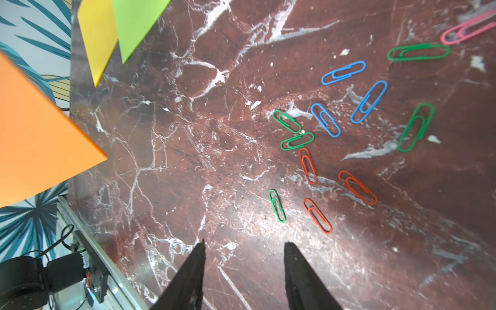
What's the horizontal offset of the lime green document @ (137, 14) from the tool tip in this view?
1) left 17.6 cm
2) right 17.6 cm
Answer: 1) left 17.6 cm
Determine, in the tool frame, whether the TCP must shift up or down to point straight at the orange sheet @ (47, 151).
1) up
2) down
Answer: 1) up
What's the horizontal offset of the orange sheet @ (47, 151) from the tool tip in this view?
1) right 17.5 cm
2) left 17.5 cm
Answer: 2) left 17.5 cm
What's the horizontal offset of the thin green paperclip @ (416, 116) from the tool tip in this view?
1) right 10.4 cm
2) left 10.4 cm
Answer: 1) right 10.4 cm
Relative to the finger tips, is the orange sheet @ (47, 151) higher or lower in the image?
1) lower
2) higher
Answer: 2) higher
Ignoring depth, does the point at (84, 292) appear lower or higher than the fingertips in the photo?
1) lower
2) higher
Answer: 1) lower
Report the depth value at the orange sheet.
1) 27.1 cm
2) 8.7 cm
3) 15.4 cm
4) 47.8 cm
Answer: 3) 15.4 cm
